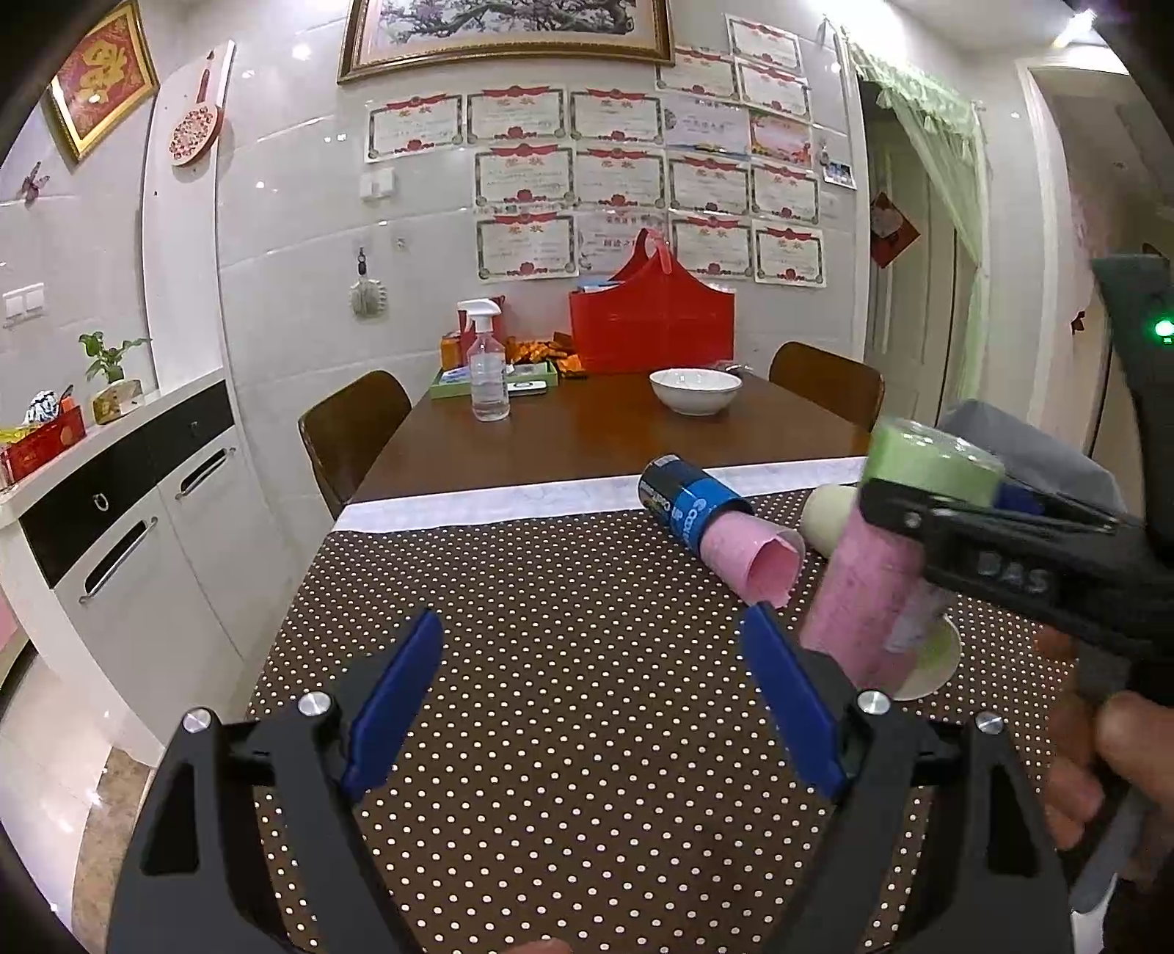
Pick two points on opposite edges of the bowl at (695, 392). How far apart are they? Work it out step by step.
Real size ≈ 14.4 cm
Edges: (654, 392), (737, 392)
Apparent size = 737 - 654 = 83 px
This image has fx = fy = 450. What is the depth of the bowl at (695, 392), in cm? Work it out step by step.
Distance = focal length × real size / apparent size = 450 × 14.4 / 83 = 78.1 cm
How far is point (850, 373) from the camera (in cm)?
91.3
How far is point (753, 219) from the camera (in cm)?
113.2
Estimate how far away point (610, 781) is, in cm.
21.4
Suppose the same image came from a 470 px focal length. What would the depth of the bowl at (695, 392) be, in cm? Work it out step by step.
Distance = focal length × real size / apparent size = 470 × 14.4 / 83 = 81.5 cm
